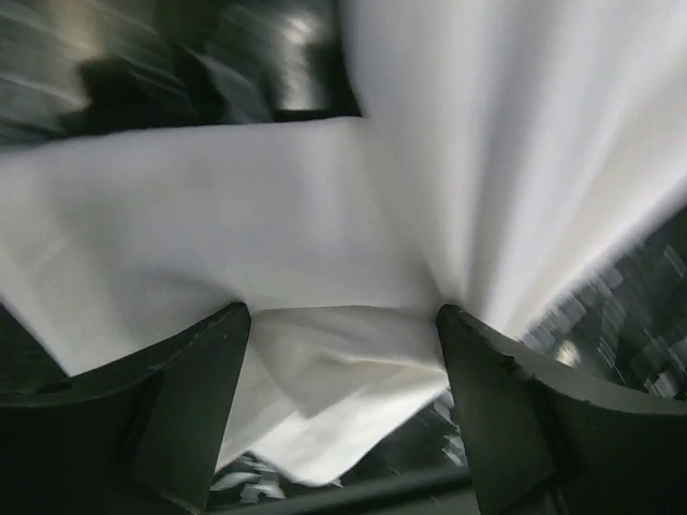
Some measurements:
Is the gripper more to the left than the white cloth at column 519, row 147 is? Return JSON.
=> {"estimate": true}
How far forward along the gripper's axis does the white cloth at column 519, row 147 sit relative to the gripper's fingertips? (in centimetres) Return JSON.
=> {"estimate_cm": 2.8}
